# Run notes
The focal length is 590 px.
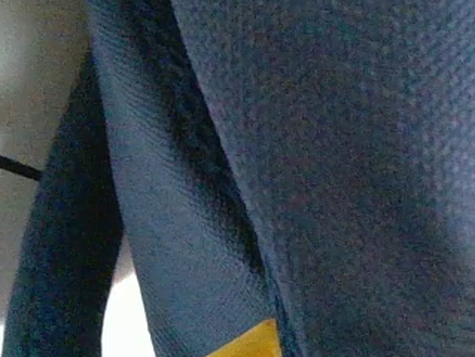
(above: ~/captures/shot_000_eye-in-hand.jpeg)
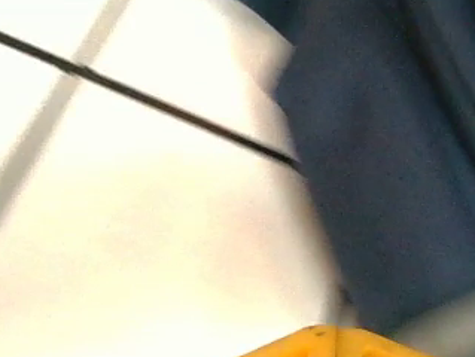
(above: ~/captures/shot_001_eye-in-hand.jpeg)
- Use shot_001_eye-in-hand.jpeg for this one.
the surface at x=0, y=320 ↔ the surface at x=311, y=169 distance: 0.093 metres.
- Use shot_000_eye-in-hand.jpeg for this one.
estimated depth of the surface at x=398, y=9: 0.060 metres.
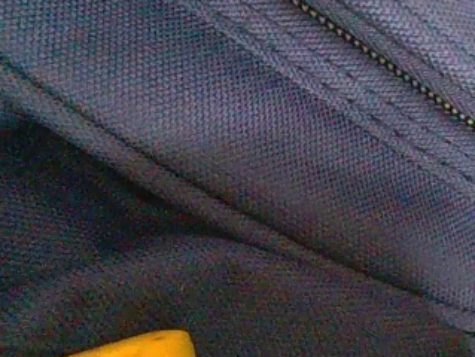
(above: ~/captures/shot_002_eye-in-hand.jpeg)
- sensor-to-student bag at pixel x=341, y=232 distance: 0.100 metres.
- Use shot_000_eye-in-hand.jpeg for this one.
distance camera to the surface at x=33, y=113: 0.209 metres.
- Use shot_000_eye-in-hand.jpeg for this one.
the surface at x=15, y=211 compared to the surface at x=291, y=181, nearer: The surface at x=291, y=181.
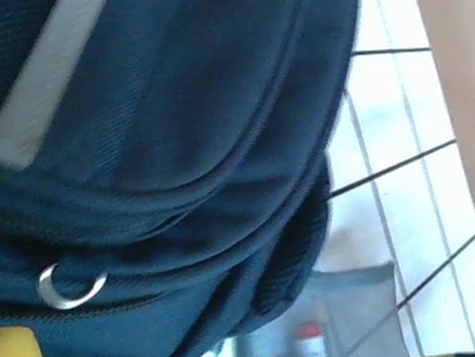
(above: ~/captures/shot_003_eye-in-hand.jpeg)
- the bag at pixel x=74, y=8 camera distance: 0.149 metres.
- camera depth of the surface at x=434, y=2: 0.638 metres.
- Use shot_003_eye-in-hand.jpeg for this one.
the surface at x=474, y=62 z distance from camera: 0.624 metres.
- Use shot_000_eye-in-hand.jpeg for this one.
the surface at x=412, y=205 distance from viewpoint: 0.062 metres.
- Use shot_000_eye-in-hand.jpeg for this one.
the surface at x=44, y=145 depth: 0.218 metres.
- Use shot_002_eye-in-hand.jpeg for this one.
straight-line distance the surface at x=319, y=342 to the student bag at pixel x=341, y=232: 0.019 metres.
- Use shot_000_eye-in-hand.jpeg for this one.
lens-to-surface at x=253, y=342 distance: 0.085 metres.
